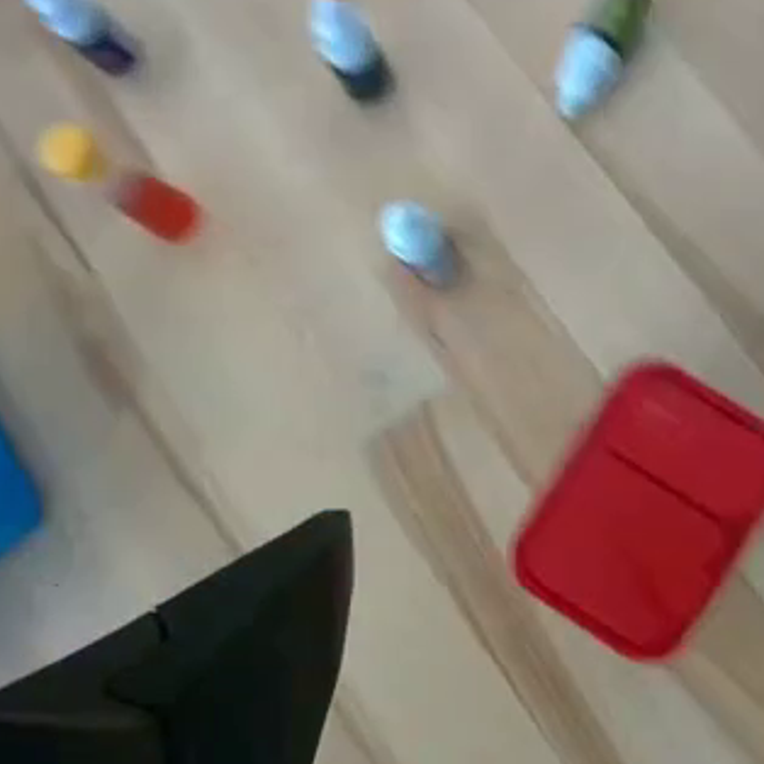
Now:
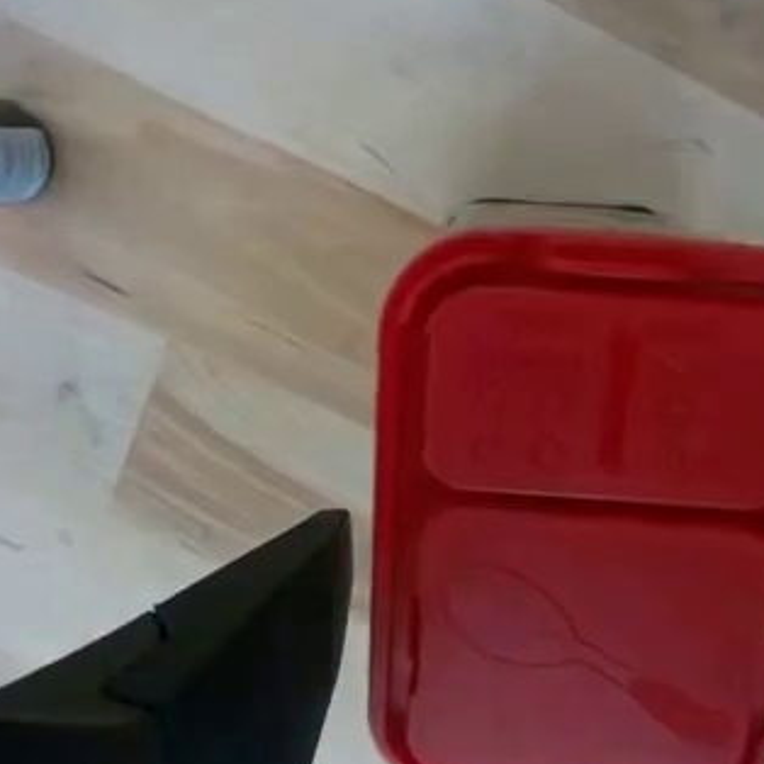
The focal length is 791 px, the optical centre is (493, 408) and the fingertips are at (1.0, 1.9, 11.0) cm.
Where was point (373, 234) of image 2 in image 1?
[580, 384]
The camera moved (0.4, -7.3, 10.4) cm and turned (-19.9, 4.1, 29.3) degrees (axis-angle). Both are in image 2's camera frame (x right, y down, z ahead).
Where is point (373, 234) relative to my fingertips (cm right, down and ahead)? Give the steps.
Same point in image 1: (580, 384)
Lens distortion: small
Without the rotation = (580, 384) rotated by (19.9, -4.1, -29.3) degrees = (432, 78)
Shift in y = 78 - 234 = -156 px
Pixels from centre = 78 - 408 = -330 px
Depth = (focal length * move down - pixels from centre * move ahead) / shift = (791 * (-7.3) - (-330) * 10.4) / (-156) = (-5774.3 - (-3432)) / (-156) = -2342.3 / (-156) = 15.0 cm
Right of the camera = (x - centre x) * depth / focal length = (373 - 493) * 15.0 / 791 = -2.3 cm
Down from the camera = (y - centre y) * depth / focal length = (234 - 408) * 15.0 / 791 = -3.3 cm
From the fingertips = (right, down, depth) - fingertips = (-2.3, -3.3, 15.0) - (1.0, 1.9, 11.0) = (-3.3, -5.2, 4.0) cm
Between the fingers? no
